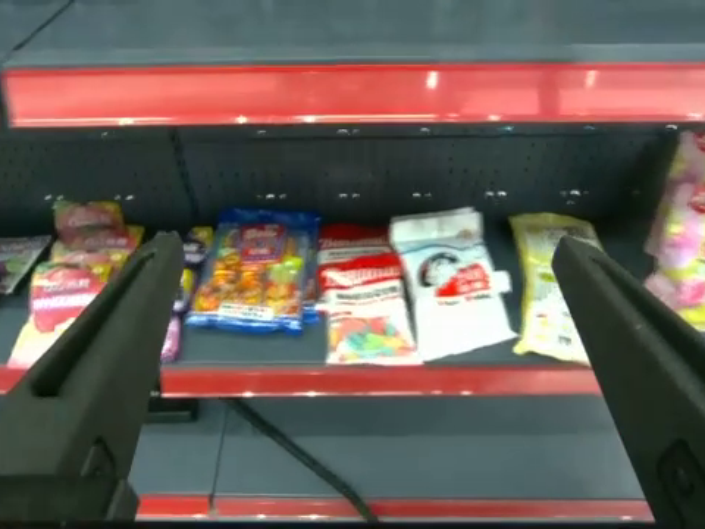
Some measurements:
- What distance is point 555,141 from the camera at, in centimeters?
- approximately 73.4 cm
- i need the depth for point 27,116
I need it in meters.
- approximately 0.347 m
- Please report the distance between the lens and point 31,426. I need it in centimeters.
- approximately 6.9 cm
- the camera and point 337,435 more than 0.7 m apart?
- yep
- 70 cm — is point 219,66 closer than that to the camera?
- yep
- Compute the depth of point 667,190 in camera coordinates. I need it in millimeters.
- approximately 736 mm
